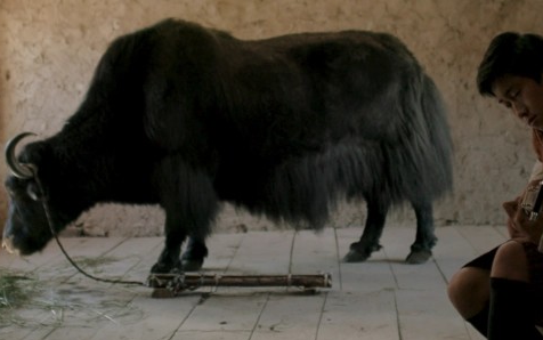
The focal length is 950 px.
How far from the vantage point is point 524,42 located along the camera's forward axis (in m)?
2.54

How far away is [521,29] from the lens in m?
7.17

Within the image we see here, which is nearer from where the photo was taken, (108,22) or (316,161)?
(316,161)

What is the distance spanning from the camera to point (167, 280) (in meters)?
5.15

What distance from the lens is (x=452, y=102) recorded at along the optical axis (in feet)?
23.8

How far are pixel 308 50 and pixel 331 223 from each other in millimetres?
1633

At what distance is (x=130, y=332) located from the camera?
14.3 ft

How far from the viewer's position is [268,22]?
729 cm

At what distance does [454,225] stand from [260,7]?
7.44 feet

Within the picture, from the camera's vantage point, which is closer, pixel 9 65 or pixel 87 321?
pixel 87 321

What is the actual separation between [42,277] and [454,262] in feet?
8.21

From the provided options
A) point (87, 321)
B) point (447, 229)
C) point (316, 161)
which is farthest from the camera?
point (447, 229)

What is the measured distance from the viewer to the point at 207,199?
546 cm

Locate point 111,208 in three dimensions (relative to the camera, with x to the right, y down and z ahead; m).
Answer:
(-1.25, 0.30, 7.49)

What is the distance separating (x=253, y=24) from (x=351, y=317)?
3347 mm

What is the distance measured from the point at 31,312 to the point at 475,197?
3762 millimetres

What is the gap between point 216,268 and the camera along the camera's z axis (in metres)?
5.95

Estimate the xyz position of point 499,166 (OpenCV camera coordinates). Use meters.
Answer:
(1.77, -0.03, 7.28)

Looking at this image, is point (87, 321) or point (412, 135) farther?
point (412, 135)

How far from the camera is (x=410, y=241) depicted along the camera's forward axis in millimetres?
6833

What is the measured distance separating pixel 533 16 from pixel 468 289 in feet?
16.2

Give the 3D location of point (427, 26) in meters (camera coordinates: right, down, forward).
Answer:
(1.20, -1.10, 7.22)

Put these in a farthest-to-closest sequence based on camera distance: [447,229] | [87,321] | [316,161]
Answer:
[447,229] > [316,161] > [87,321]
